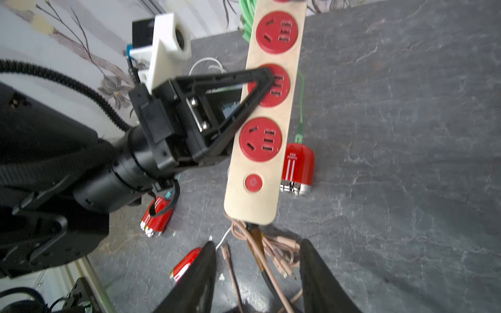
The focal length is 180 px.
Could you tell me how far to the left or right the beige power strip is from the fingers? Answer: Left 0.4 centimetres.
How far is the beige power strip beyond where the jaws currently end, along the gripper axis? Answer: 4.7 centimetres.
